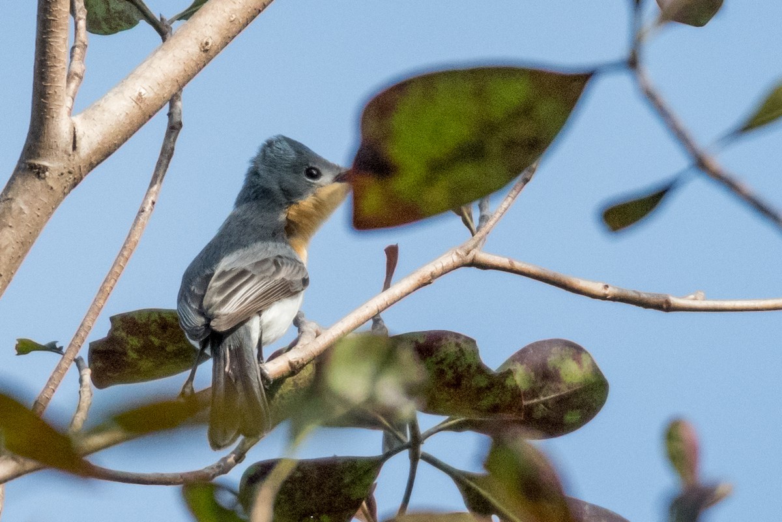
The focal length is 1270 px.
Guess how far the leaf at (454, 138) is from the lens. Don't use digits.
Forty-two centimetres.
How far away from the viewer does the thin twig at (120, 258) sit? Don't use digits.
Sixty-five centimetres.
i need the depth for the surface at (473, 419)
Don't use digits.
Fifty-two centimetres.
